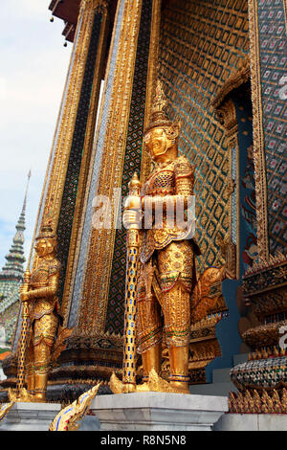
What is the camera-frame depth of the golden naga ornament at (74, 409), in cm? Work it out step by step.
Edge pixels: (49, 430), (100, 383)
True span parallel to the image plane ~ 32.7 cm
Apparent span = sqrt((100 - 49)**2 + (430 - 383)**2) = 69 px
Focal length ~ 430 px
Distance = focal length * true span / apparent span = 430 * 32.7 / 69 = 203.8 cm
